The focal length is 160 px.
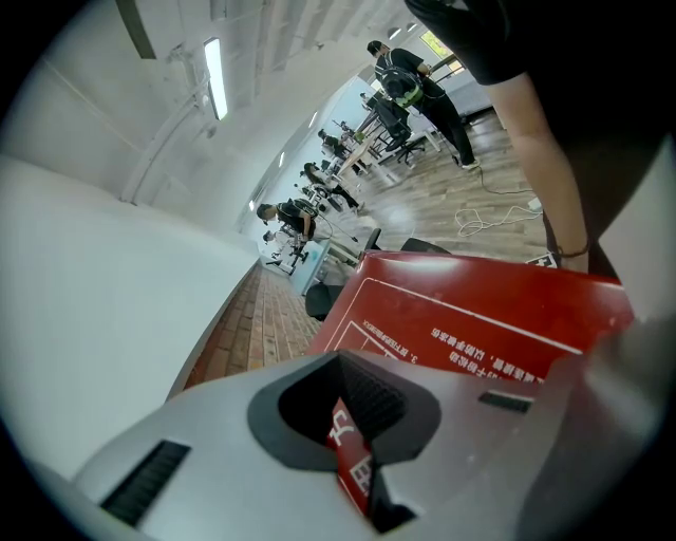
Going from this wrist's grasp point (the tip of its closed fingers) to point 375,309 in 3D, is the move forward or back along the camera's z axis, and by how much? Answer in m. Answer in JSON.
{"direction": "forward", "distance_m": 0.022}

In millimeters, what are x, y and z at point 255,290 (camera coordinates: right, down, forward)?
(-674, 151, 1245)

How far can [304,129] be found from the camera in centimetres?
295.8

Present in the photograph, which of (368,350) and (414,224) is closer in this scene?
(368,350)

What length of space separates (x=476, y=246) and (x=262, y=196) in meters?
3.868

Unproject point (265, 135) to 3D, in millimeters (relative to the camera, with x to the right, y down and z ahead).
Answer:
(-1400, -2754, 2449)

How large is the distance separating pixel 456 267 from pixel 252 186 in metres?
3.614

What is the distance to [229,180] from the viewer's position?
7.977 ft

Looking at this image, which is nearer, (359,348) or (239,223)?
(359,348)

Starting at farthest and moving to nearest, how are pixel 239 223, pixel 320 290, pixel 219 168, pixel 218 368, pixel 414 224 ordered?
pixel 239 223
pixel 219 168
pixel 414 224
pixel 320 290
pixel 218 368

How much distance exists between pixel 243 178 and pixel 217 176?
50.7cm

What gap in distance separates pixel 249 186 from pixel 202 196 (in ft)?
3.054

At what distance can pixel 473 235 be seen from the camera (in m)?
1.182

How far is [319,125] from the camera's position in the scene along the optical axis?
311.8 centimetres

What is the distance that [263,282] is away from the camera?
1.653m

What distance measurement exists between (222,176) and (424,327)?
11.780 feet

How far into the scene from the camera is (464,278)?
8.2 centimetres

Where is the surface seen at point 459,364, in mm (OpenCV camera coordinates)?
(65, 48, 63)

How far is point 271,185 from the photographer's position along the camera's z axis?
3225 millimetres

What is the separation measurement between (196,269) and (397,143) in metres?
3.492

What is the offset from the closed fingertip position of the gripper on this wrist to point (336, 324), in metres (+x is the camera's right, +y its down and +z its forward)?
(-0.007, 0.003, 0.052)

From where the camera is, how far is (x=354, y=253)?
254.9 cm

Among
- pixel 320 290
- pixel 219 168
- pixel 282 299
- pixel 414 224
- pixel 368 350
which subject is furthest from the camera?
pixel 219 168

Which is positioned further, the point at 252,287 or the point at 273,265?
the point at 273,265

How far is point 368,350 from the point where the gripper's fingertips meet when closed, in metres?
0.021

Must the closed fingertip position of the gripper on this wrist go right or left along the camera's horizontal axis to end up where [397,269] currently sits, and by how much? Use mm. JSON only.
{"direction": "right", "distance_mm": 46}

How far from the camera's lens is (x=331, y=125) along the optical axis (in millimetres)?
3182
